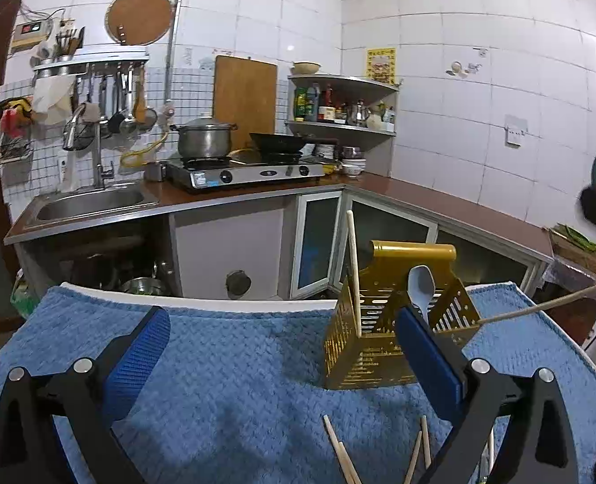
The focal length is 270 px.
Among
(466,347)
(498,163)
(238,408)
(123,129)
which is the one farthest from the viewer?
(498,163)

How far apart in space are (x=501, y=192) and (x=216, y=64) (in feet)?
5.903

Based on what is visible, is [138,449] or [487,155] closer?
[138,449]

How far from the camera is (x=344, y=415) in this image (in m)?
0.266

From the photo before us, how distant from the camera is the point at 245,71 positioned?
54.68 inches

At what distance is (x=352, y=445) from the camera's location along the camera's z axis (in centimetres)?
22.8

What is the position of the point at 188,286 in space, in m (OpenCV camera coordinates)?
(-0.458, 0.192, 1.084)

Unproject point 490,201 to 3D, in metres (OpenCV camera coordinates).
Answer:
(1.157, -0.231, 1.345)

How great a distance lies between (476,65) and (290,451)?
6.262 ft

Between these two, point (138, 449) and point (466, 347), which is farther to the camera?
point (466, 347)

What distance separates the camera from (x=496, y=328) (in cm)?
40.9

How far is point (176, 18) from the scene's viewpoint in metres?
0.977

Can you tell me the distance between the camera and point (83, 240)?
747 mm

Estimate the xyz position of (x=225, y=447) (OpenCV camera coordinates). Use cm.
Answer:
(-6.8, 20.7, 21.2)

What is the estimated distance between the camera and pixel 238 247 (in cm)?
120.6

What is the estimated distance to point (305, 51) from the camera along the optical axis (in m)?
1.627

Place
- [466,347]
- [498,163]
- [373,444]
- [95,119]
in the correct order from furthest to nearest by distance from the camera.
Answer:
[498,163] → [95,119] → [466,347] → [373,444]

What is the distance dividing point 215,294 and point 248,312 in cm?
85.5

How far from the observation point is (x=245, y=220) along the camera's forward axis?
3.858 feet

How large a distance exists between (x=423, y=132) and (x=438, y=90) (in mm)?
310

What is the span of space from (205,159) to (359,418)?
1.110 meters

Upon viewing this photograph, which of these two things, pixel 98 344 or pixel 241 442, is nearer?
pixel 241 442

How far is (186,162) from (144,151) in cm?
30.5
